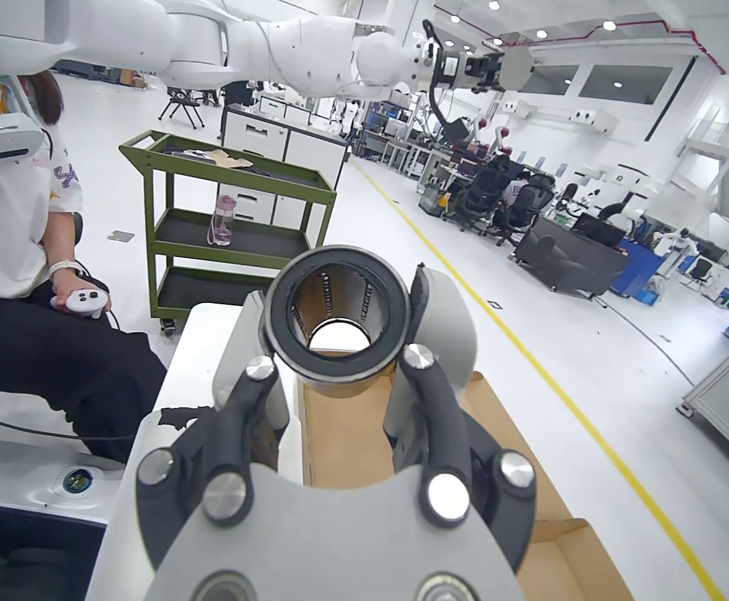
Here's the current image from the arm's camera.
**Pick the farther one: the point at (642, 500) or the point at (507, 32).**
The point at (507, 32).

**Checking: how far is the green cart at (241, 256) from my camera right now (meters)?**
1.15 meters.

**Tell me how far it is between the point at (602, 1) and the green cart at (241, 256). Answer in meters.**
5.74 meters.

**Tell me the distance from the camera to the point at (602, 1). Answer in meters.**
3.46 meters.

